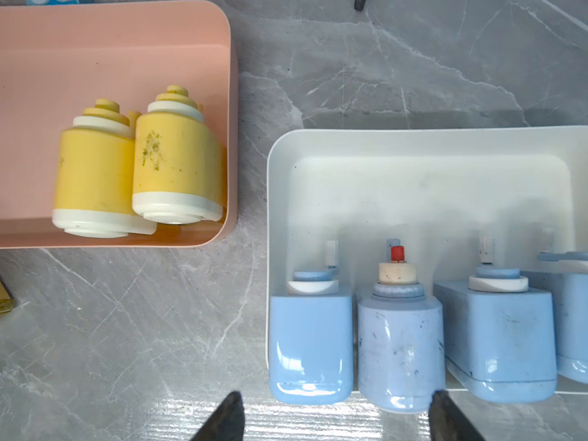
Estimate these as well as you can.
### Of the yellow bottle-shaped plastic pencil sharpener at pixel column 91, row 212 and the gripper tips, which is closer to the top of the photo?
The yellow bottle-shaped plastic pencil sharpener at pixel column 91, row 212 is nearer the top of the photo than the gripper tips.

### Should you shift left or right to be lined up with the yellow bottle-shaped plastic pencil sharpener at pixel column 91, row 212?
Left, I think.

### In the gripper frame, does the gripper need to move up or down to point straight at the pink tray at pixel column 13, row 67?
Shift up.

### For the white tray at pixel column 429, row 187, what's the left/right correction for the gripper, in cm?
Best guess: 8.0 cm to the right.

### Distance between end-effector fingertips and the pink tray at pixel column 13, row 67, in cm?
41.0 cm in a straight line.

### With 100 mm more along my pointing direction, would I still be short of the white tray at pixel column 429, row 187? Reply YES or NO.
YES.

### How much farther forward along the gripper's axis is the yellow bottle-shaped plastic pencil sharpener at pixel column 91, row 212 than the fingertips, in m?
Still 0.112 m.

